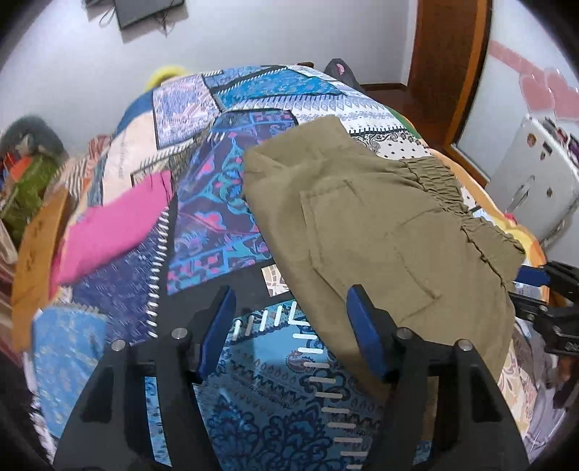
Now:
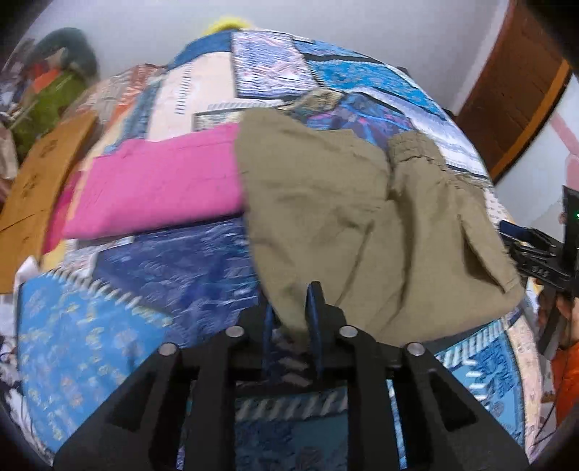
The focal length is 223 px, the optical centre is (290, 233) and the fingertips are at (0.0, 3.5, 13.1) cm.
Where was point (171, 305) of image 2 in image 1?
[111, 308]
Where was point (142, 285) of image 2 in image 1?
[98, 300]
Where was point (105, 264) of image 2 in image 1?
[77, 292]
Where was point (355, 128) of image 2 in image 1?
[223, 144]
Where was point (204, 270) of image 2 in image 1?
[126, 279]
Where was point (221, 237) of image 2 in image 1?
[136, 255]
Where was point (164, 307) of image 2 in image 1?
[109, 309]
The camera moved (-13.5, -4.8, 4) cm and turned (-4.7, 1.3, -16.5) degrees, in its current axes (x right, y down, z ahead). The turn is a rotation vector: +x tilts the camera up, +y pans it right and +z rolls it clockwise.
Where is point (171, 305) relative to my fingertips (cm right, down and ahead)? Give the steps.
In image 1: (111, 308)
Lens distortion: too large to triangulate
Depth ~ 14.1 cm
Right of the camera ~ -8.8 cm
Down from the camera ~ 5.3 cm
From the fingertips = (right, down, depth) - fingertips = (-8.8, 5.3, 14.1) - (0.0, 3.5, 13.1) = (-8.8, 1.8, 1.0) cm
If I closed now, would that point be between the fingertips? no
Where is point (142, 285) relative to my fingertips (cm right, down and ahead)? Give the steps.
In image 1: (98, 300)
Lens distortion: too large to triangulate
Depth ~ 14.9 cm
Right of the camera ~ -12.1 cm
Down from the camera ~ 4.2 cm
From the fingertips = (right, down, depth) - fingertips = (-12.1, 4.2, 14.9) - (0.0, 3.5, 13.1) = (-12.1, 0.7, 1.8) cm
If I closed now, would that point be between the fingertips? no
